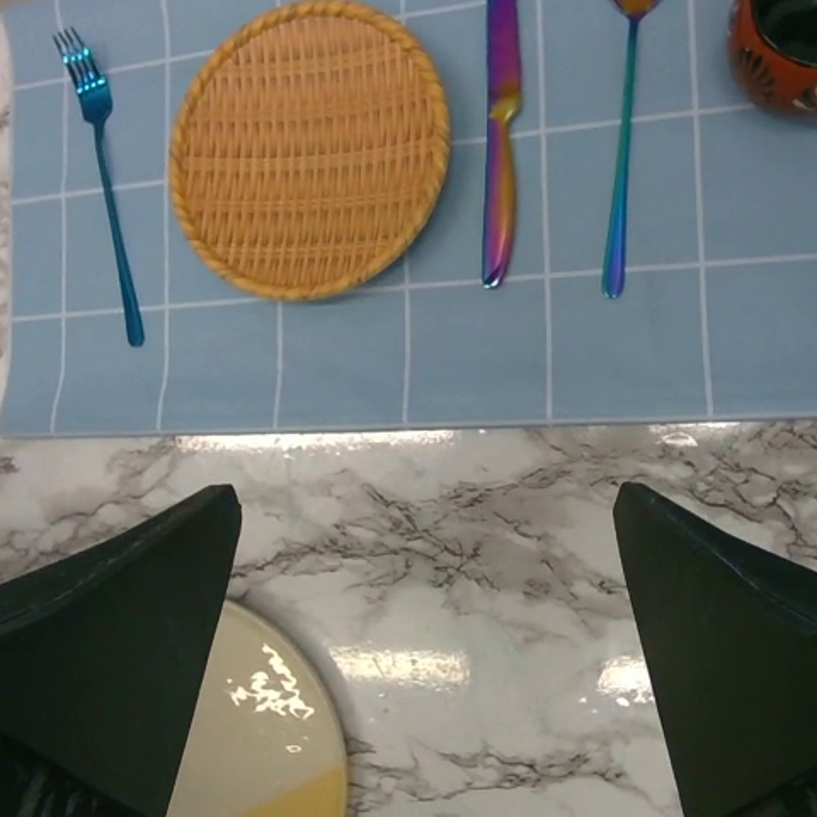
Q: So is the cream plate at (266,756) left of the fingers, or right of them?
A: left
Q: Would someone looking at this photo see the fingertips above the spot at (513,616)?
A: yes
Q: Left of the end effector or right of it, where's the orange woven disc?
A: left
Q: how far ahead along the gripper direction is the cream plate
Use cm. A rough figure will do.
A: 2
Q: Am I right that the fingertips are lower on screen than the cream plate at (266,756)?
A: no
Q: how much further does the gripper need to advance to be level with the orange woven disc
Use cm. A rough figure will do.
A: 30
